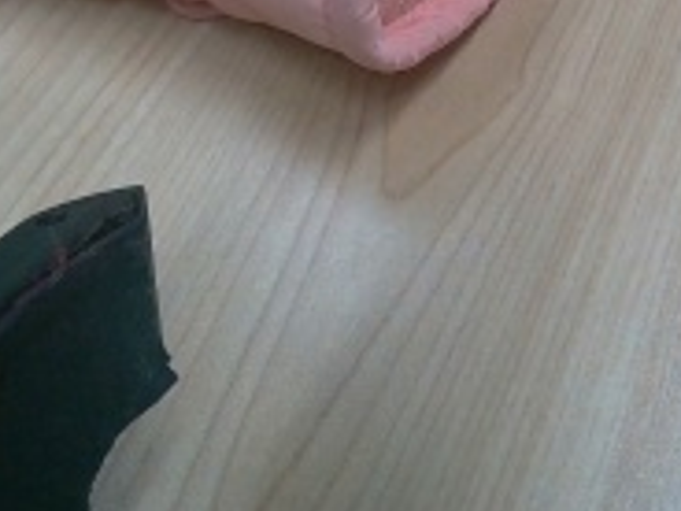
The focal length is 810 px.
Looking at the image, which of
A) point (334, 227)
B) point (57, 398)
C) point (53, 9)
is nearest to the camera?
point (57, 398)

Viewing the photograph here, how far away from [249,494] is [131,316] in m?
0.04

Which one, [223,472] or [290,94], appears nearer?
[223,472]

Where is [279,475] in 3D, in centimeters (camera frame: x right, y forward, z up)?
(-0.8, 11.8, -3.1)

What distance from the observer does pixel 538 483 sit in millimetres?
111

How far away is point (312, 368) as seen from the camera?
0.12 metres

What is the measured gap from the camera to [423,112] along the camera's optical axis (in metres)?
0.15

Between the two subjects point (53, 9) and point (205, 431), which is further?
point (53, 9)

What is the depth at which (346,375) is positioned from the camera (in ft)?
0.41

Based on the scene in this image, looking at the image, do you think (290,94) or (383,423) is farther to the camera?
(290,94)

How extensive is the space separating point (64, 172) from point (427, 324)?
0.07 meters

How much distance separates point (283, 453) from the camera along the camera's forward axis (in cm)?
12.0

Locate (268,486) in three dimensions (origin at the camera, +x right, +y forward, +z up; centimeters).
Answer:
(-1.0, 11.8, -3.2)

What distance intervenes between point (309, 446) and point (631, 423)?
4.6 cm

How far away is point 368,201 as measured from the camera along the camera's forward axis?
13.9 centimetres

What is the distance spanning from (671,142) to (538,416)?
55mm

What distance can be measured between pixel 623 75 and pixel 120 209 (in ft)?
0.32

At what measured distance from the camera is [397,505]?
0.11m

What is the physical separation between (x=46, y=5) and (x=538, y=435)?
135mm

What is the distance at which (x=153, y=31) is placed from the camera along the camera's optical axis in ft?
0.55

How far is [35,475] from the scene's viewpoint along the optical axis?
0.251ft

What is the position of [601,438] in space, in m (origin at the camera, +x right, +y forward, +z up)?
(0.037, 0.112, -0.026)

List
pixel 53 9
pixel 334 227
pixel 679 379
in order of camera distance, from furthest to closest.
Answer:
pixel 53 9 → pixel 334 227 → pixel 679 379
